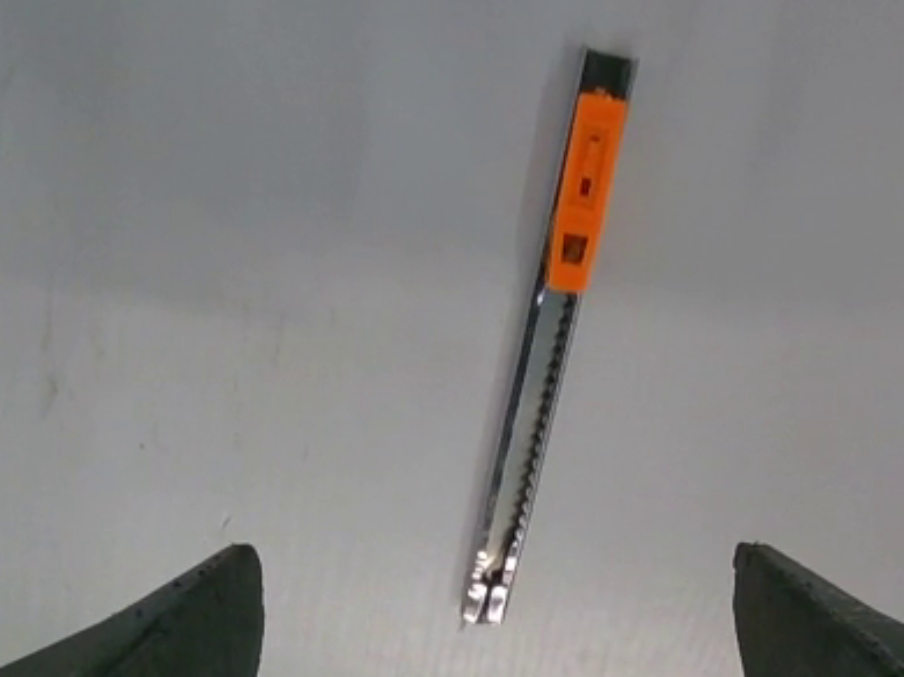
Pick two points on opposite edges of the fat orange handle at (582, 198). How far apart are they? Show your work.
Real size ≈ 3.9 cm
Endpoints: (564, 291), (604, 94)
Size in the image = √((604 - 564)² + (291 - 94)²) = 201 px
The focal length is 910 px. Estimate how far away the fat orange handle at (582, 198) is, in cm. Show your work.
Depth = focal length × real size / size in the image = 910 × 3.9 / 201 = 17.7 cm
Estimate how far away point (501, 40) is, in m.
0.18
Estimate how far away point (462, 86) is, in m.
0.18
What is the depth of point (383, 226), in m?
0.19
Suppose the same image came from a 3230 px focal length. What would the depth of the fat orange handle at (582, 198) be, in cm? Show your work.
Depth = focal length × real size / size in the image = 3230 × 3.9 / 201 = 62.7 cm
